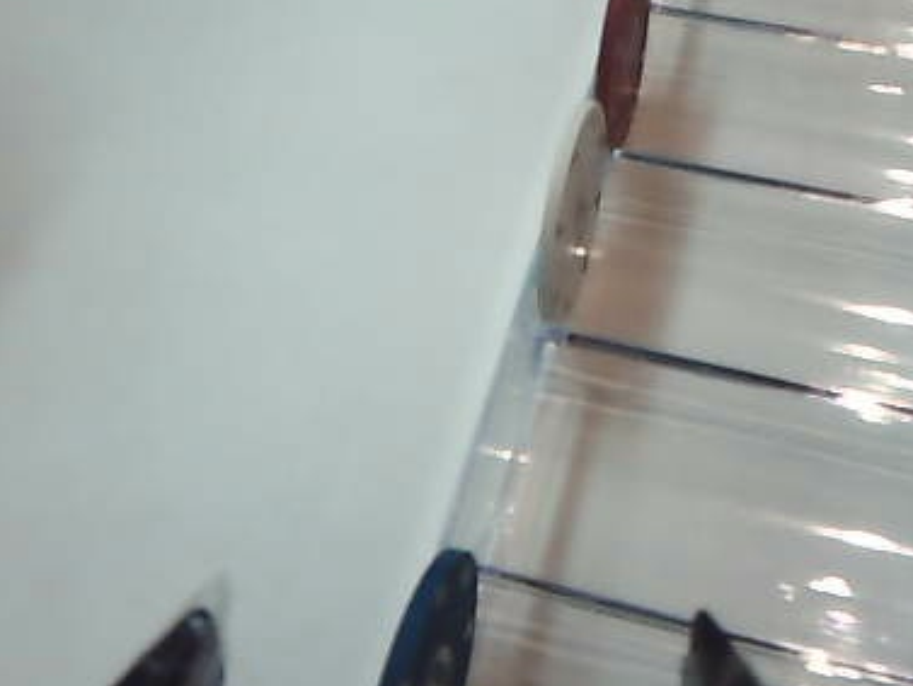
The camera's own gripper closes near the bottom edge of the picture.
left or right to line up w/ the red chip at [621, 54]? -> right
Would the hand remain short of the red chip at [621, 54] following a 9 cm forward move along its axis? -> yep
